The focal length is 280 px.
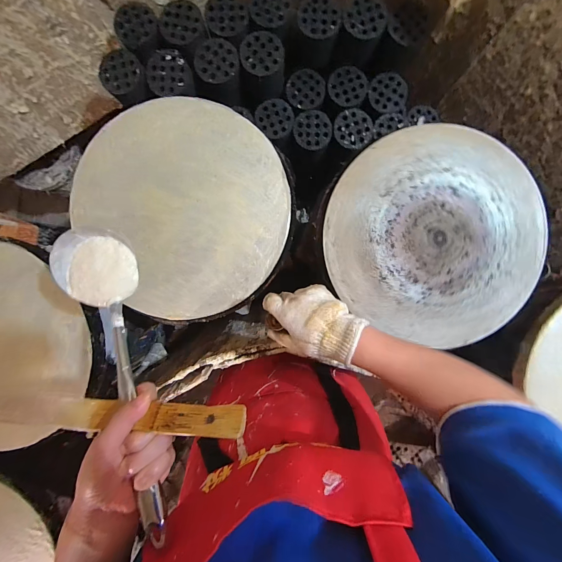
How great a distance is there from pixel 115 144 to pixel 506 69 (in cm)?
112.2

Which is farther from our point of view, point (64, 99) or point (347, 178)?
point (64, 99)

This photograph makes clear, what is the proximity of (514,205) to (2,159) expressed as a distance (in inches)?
54.37

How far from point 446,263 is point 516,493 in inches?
13.97

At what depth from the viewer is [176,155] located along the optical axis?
19.21 inches

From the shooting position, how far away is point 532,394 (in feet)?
1.62

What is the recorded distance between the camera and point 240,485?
0.898 feet

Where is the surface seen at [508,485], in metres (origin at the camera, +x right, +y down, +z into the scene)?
(0.177, 0.159, 0.221)

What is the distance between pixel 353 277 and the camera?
50.0 cm

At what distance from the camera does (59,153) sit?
1.03 m

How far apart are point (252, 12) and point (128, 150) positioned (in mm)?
456

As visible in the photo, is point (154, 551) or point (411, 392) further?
point (411, 392)

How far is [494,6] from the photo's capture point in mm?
582

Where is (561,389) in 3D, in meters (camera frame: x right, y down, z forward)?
(0.479, 0.185, 0.484)

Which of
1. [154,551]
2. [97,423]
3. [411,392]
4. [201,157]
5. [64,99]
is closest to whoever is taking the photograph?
[154,551]

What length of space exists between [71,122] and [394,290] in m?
1.05

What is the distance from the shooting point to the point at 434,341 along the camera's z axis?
0.50 meters

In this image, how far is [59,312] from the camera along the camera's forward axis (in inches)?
20.09

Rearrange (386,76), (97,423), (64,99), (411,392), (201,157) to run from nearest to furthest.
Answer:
1. (97,423)
2. (411,392)
3. (201,157)
4. (386,76)
5. (64,99)

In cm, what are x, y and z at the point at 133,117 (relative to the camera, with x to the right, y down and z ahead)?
(-25.3, -28.2, 48.8)

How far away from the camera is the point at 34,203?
1.47 metres

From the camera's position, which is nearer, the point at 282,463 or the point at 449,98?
the point at 282,463

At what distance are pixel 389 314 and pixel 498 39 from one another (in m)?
0.97
